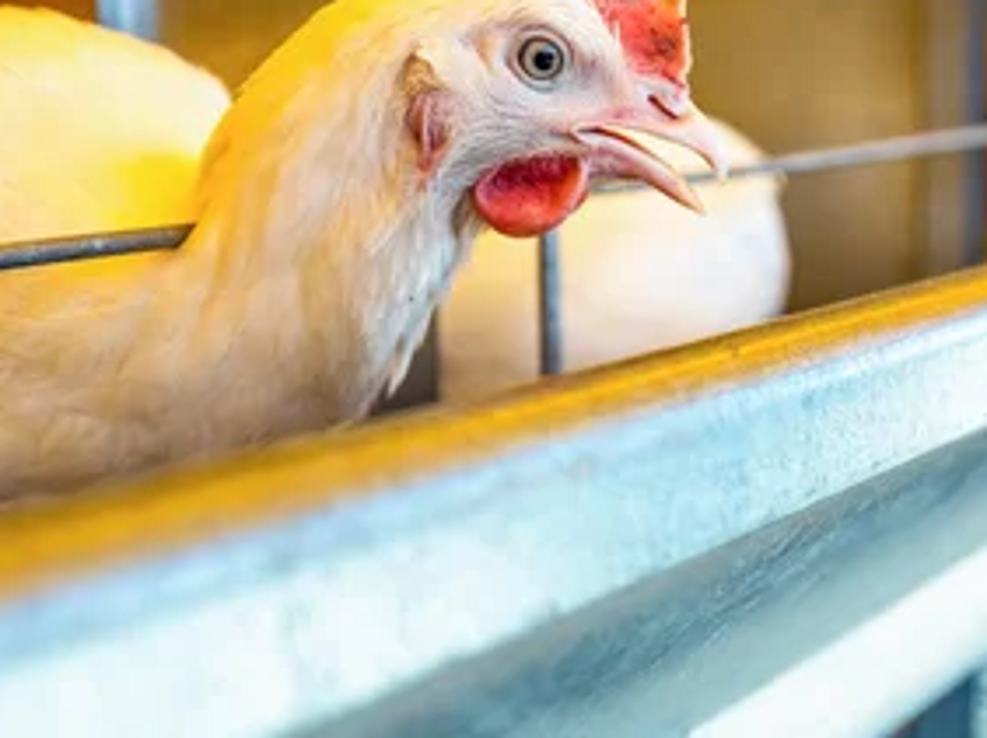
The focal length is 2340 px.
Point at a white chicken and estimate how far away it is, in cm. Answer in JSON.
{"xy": [621, 281], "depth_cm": 73.8}
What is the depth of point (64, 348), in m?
0.508
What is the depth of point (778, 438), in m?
0.421
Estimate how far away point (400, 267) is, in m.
0.526
